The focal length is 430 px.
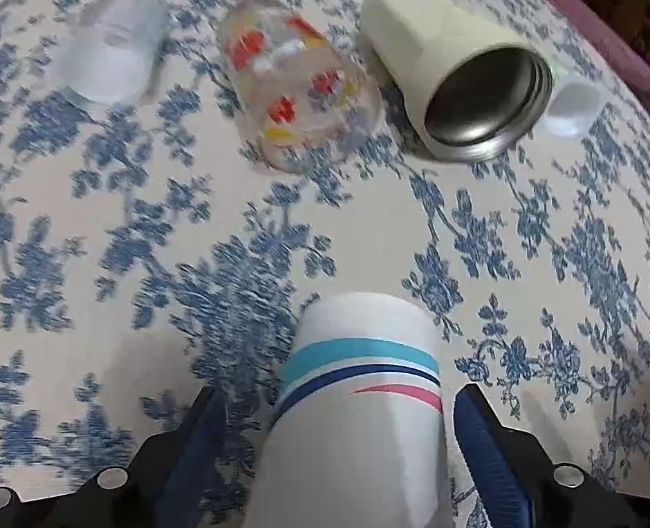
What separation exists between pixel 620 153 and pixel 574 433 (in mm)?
310

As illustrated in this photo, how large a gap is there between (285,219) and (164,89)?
4.83 inches

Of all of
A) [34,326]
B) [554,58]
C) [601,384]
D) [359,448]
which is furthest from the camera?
[554,58]

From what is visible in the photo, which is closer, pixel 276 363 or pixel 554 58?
pixel 276 363

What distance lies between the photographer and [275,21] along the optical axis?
0.656ft

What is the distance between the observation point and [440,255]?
0.22m

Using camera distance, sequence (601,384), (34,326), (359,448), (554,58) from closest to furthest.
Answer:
(359,448), (34,326), (601,384), (554,58)

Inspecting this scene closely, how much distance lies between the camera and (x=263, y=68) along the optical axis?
0.18m

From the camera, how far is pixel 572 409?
0.623 feet

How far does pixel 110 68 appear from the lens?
0.673 feet

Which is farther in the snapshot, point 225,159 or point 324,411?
point 225,159

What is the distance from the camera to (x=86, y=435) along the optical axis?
0.14m

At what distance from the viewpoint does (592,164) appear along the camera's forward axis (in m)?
0.31

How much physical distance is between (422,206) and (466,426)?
0.15m

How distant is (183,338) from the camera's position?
166 millimetres

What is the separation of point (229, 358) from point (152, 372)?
1.27 inches

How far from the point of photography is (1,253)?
162 mm

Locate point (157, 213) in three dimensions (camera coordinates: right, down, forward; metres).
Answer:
(-0.080, -0.024, 0.190)

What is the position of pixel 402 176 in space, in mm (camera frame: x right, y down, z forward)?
(45, -51, 240)

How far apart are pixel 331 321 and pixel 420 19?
195 mm

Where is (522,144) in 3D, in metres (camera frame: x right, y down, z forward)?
(0.150, -0.093, 0.293)
